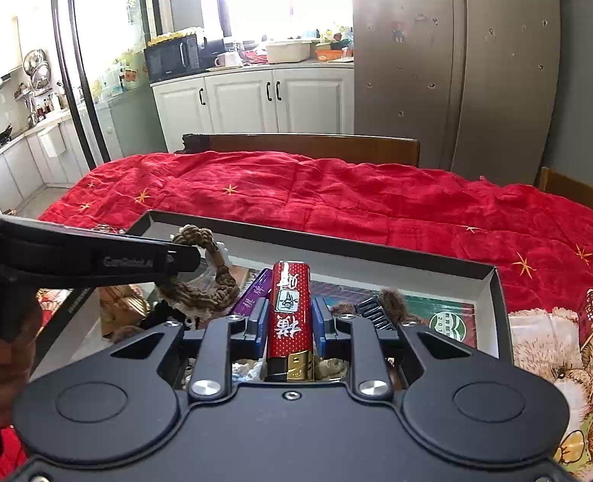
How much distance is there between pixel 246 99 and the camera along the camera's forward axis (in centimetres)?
149.6

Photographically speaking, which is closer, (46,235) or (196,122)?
(46,235)

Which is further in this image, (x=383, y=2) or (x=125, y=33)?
(x=125, y=33)

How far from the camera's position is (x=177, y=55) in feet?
4.56

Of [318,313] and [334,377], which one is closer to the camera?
[318,313]

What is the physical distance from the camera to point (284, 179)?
0.35 metres

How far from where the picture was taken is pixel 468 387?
50 millimetres

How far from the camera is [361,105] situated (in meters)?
1.05

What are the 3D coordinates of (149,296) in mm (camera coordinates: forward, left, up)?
(216, 124, -47)

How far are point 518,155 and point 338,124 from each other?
954 mm

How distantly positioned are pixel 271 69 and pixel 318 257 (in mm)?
1477

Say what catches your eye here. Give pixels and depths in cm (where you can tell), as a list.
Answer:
- red lighter (291, 301): 13.8 cm
- black comb-like clip (374, 312)
- rope (201, 293)
- box (370, 247): 20.5 cm
- purple lighter (255, 297)
- green-labelled card (446, 320): 18.1 cm

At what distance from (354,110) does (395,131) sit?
0.19 meters

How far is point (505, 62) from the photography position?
2.337 ft

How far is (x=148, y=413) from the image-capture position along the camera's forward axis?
0.04 metres

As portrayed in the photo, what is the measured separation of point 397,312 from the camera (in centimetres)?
16.3

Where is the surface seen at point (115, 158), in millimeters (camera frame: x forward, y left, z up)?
(1692, 1299, 586)

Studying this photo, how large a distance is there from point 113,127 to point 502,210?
2131 mm
